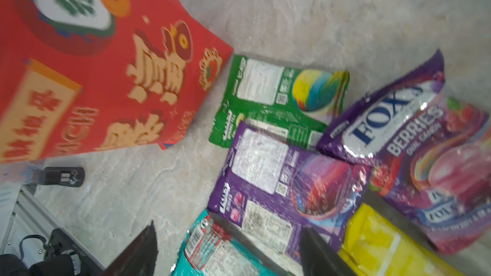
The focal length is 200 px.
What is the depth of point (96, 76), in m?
0.155
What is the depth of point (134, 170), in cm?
37.9
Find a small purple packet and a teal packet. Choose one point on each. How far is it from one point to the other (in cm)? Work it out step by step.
Small purple packet: pixel (283, 188), depth ≈ 22.5 cm
Teal packet: pixel (219, 272), depth ≈ 24.8 cm
Difference in the image plane ≈ 12.8 cm
Depth difference = 24.8 − 22.5 = 2.3 cm
Straight-line distance = √(difference in the image plane² + depth difference²) = √(12.8² + 2.3²) = 13.0 cm
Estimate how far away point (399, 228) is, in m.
0.206
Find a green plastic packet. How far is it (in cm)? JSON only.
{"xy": [287, 101], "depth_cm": 24.6}
